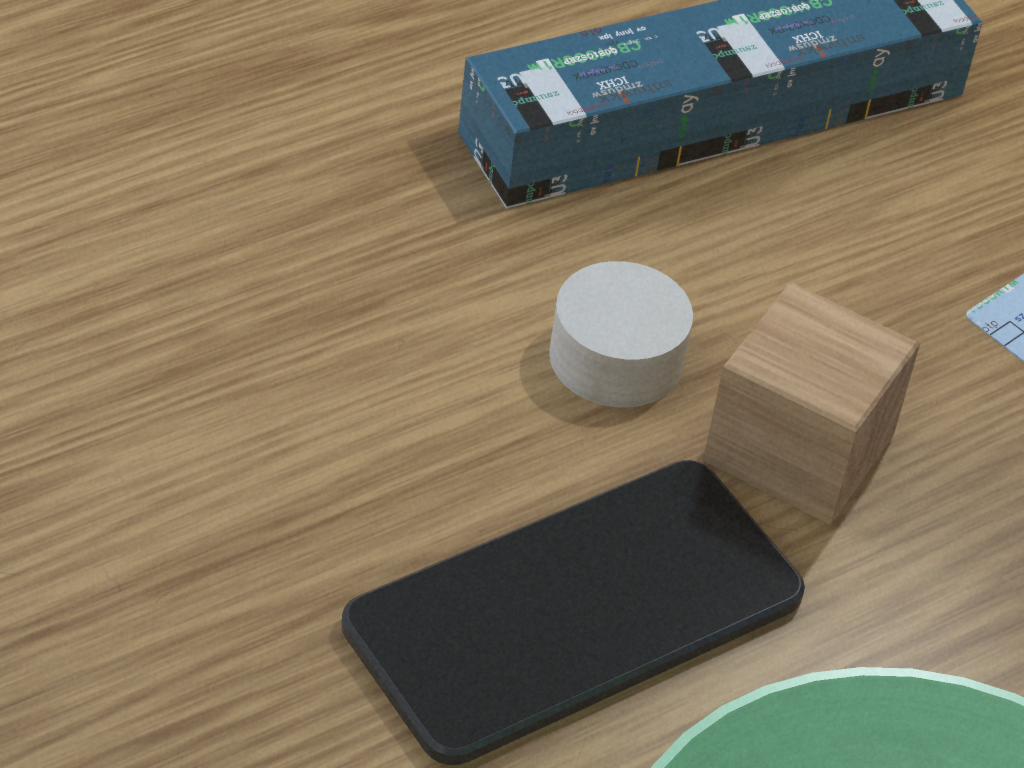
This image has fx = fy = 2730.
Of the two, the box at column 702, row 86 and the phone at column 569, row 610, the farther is the box.
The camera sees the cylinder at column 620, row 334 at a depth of 95.0 cm.
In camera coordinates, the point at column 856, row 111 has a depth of 107.1 cm.
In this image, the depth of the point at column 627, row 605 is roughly 88.9 cm.
